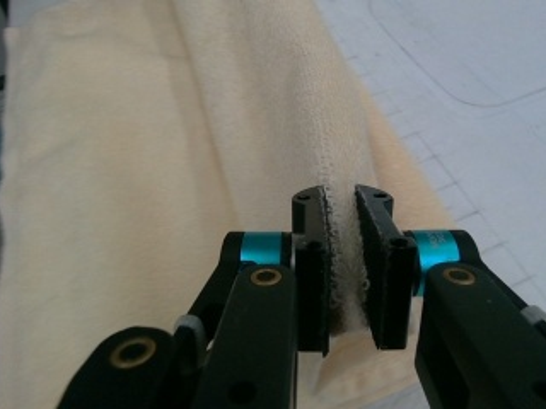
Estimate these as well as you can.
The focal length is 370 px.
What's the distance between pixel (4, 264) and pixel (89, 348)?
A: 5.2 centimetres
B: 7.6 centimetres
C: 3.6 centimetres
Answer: B
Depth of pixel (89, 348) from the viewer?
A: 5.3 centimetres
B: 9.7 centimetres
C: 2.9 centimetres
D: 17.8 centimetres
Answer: D
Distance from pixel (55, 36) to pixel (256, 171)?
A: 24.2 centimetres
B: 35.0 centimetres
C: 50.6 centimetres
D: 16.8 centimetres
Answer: A
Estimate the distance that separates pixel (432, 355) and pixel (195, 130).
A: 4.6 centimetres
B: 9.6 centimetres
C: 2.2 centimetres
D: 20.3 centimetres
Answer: D
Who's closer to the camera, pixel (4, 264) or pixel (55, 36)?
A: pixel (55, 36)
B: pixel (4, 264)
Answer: B
